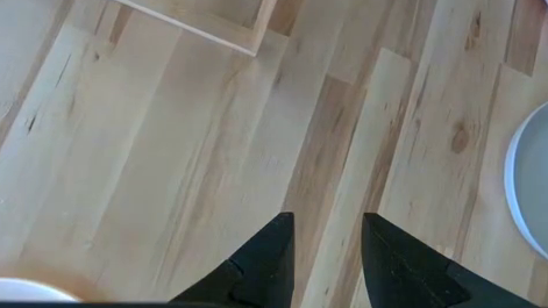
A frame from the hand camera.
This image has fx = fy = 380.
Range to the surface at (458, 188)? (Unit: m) 0.365 meters
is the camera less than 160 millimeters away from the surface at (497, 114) Nope
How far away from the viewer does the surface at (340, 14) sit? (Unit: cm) 37.0 centimeters
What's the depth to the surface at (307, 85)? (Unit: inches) 13.9 inches
